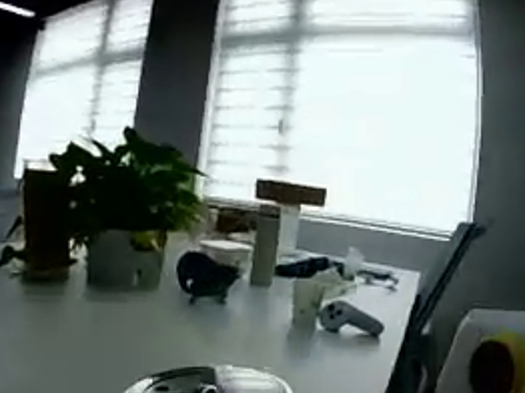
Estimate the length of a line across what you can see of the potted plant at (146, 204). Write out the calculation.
True size ≈ 31.1 cm
Opposite edges: (71, 225), (195, 191)
Size in pixels = √((195 − 71)² + (225 − 191)²) = 129 px
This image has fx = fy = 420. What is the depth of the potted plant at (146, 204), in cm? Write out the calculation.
Distance from the camera = focal length × true size ÷ size in pixels = 420 × 31.1 ÷ 129 = 101.3 cm
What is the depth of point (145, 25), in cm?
304.0
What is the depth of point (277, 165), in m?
2.500
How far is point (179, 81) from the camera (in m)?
2.802
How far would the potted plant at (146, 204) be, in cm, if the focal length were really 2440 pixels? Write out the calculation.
Distance from the camera = focal length × true size ÷ size in pixels = 2440 × 31.1 ÷ 129 = 588.2 cm
